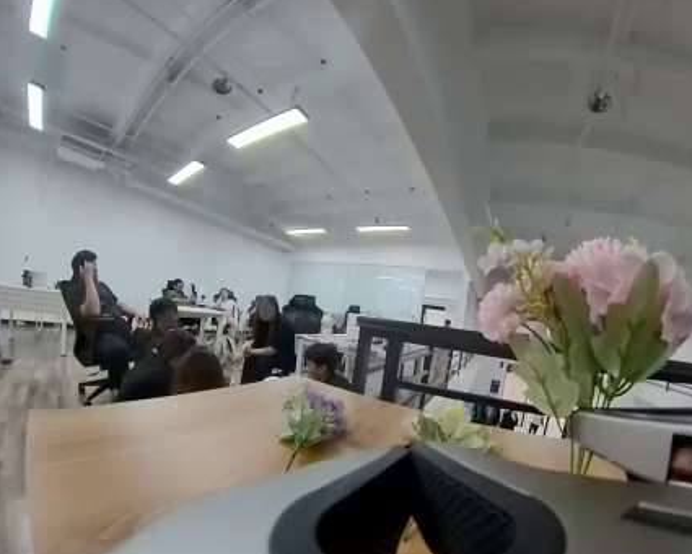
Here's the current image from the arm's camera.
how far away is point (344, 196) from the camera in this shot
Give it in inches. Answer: 211.8
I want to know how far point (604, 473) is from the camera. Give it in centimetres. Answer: 22.6
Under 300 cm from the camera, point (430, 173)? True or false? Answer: True
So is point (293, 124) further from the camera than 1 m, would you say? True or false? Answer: True
